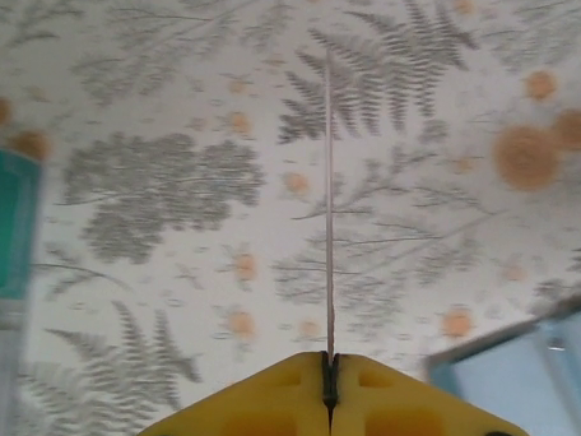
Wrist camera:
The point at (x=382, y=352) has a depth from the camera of 30 centimetres.
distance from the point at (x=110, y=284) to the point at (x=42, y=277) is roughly 4 centimetres
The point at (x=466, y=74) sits 34 centimetres from the camera.
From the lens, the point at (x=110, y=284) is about 32 centimetres away.
